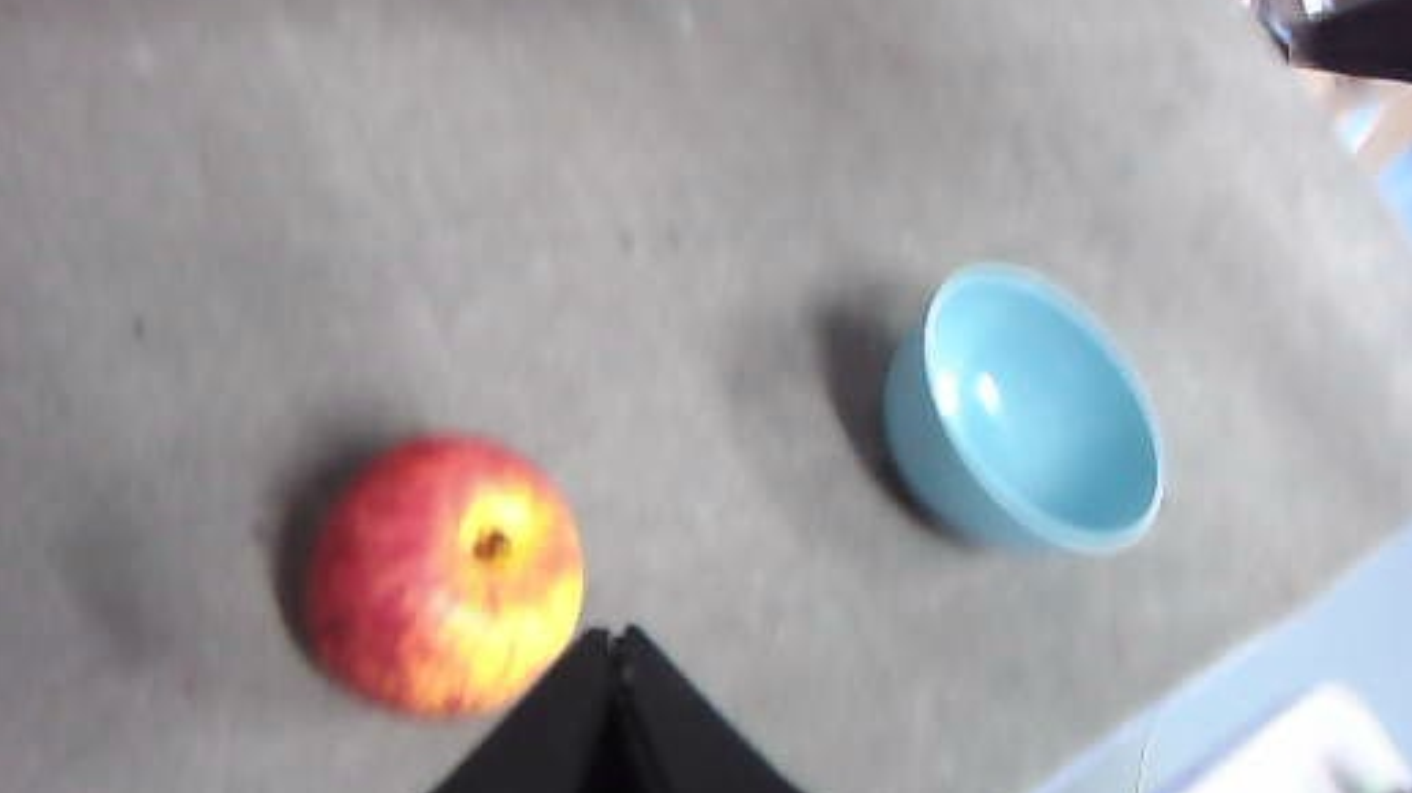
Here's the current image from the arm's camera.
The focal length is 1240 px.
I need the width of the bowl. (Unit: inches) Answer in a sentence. To fit around the bowl, the fingers should spread 4.3 in.
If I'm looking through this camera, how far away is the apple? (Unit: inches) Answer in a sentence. The range from the camera to the apple is 13.4 in.
